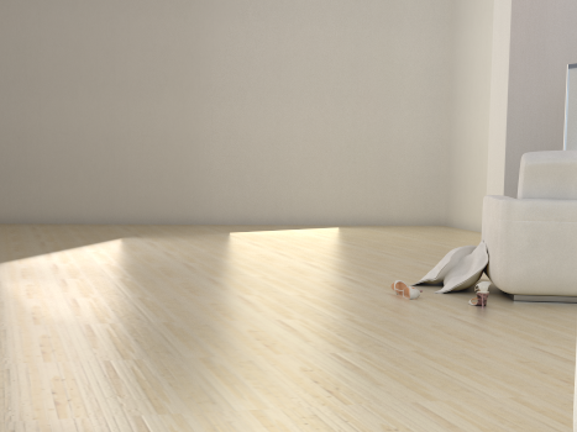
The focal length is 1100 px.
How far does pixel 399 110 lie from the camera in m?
12.6

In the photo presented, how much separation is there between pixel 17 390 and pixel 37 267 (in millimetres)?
3861

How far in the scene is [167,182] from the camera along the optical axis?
1192 cm

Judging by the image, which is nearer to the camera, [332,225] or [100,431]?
[100,431]

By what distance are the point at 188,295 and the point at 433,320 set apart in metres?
1.48

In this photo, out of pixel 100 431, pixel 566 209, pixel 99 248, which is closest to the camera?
pixel 100 431

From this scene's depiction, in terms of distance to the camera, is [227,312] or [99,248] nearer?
[227,312]

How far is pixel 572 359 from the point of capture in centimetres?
436

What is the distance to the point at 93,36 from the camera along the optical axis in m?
11.6

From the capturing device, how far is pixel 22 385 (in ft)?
12.2

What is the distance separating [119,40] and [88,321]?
7.02 metres

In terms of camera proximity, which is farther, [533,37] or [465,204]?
[465,204]

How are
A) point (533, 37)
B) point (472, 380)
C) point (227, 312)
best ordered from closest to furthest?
point (472, 380)
point (227, 312)
point (533, 37)

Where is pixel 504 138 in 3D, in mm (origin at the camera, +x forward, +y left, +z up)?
(9648, -1912, 682)

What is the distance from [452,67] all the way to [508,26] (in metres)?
2.96

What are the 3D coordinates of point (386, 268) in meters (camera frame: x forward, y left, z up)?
(7.80, -0.70, -0.38)

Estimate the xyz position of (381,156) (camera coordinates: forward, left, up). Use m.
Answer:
(12.53, -1.06, 0.68)

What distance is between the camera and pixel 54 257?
8.11 metres

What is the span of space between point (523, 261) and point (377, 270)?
1752 mm

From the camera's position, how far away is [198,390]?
3.69m

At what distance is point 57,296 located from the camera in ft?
19.6

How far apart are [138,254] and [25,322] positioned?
3.37 meters

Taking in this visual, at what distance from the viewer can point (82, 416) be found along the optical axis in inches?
130
